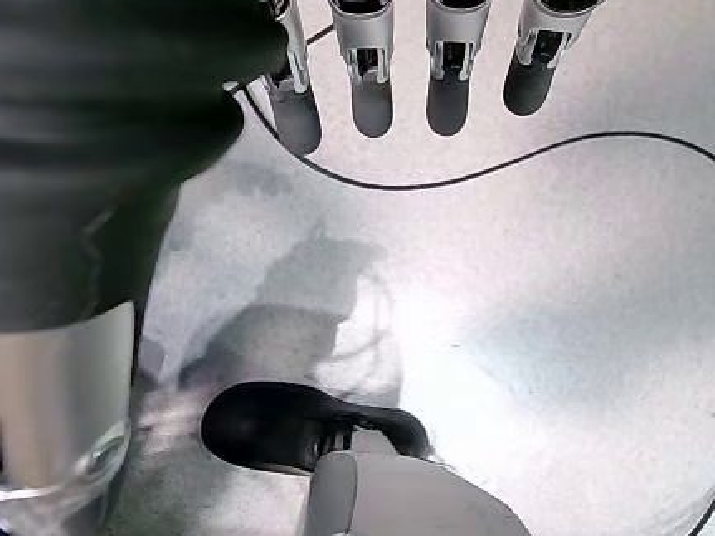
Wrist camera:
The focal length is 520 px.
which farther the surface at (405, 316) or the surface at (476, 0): the surface at (405, 316)
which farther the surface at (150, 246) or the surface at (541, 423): the surface at (541, 423)
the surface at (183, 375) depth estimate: 19 in
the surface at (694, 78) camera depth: 21 in
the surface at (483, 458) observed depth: 19 in
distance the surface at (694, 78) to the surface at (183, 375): 24 in
